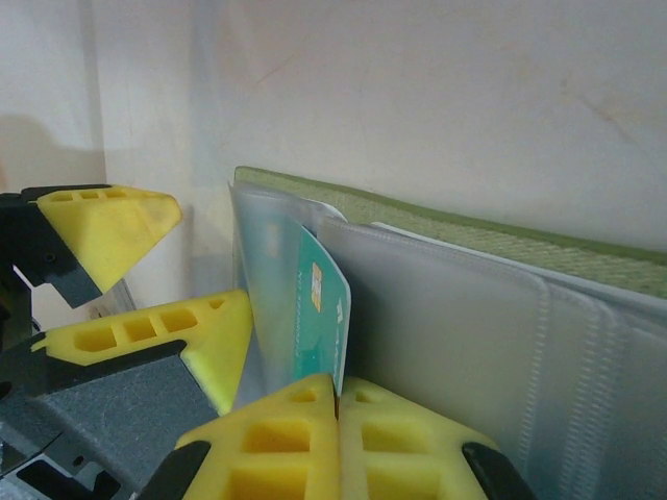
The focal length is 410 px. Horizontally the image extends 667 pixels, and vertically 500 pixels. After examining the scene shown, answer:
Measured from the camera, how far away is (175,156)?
245mm

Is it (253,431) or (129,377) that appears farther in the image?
(129,377)

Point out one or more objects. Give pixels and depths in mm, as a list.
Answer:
- teal credit card (318, 314): 109 mm
- card holder (469, 234): 74 mm

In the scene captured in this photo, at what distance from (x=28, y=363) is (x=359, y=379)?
0.287ft

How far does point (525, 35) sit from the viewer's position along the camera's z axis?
0.06 m

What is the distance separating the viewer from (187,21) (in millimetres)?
200

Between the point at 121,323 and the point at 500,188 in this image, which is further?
the point at 121,323

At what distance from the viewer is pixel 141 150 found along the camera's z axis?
33.0cm

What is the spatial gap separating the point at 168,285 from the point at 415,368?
25.7 cm

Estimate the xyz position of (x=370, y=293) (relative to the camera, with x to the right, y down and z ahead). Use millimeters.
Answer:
(9, 10, 99)

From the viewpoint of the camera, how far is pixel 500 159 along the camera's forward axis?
0.07 metres

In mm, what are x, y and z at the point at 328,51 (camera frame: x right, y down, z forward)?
(-1, -52, 107)

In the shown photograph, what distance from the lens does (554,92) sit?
6.1 centimetres

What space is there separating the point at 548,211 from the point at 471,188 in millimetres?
15

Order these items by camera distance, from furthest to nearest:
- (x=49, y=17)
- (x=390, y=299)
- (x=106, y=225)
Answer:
1. (x=49, y=17)
2. (x=106, y=225)
3. (x=390, y=299)

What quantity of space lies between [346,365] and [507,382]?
0.160 ft

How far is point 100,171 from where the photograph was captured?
1.894 ft

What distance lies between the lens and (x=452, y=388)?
79 mm
